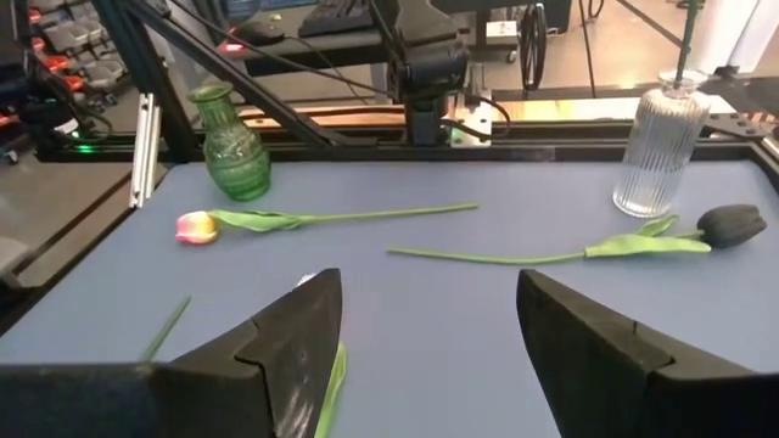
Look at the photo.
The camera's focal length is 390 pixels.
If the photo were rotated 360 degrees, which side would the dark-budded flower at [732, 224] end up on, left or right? Right.
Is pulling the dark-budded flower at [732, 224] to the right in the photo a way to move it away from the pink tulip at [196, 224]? Yes.
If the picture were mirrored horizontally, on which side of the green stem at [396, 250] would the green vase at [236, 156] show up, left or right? Right.
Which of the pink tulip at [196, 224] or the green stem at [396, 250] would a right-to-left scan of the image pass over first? The green stem.
